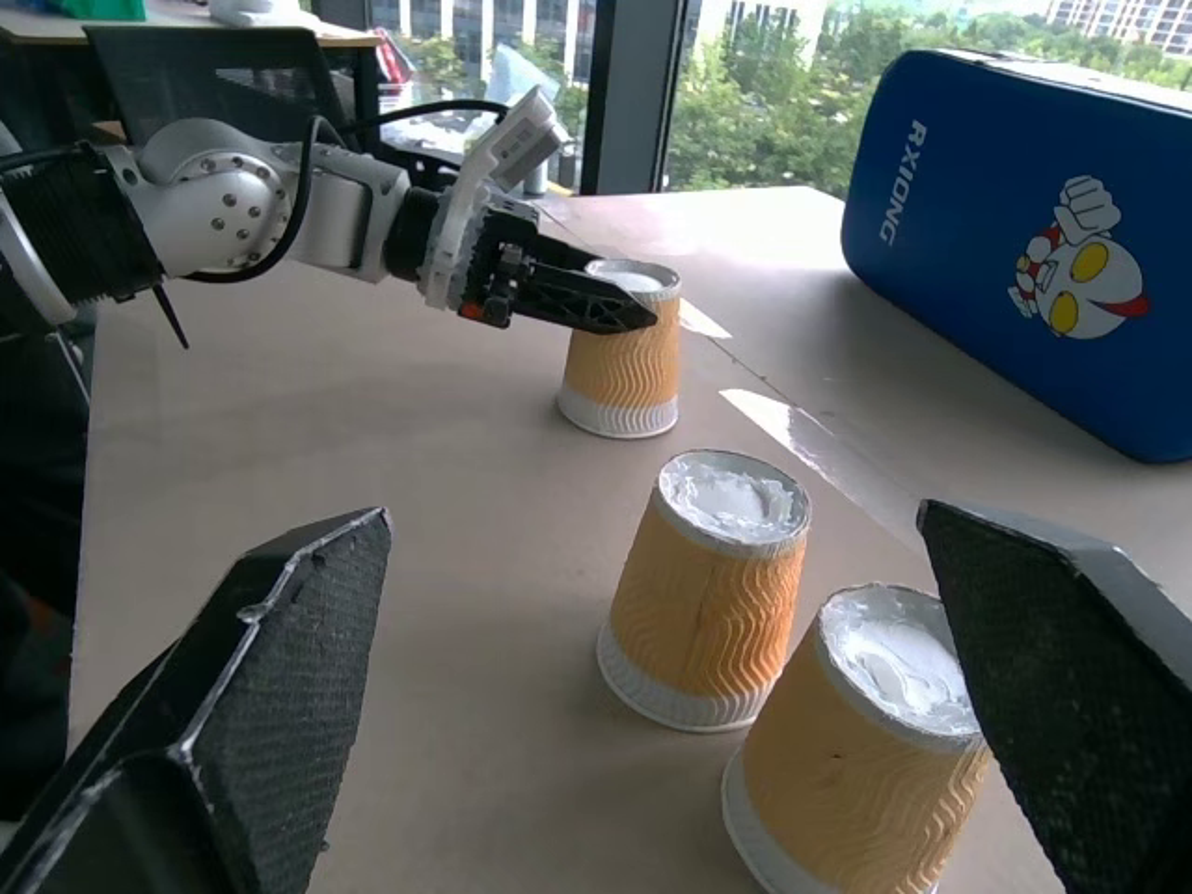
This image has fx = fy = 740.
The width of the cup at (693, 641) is 0.062 m.
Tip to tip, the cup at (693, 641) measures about 0.103 m.
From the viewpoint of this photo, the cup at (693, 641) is 0.251 m away.
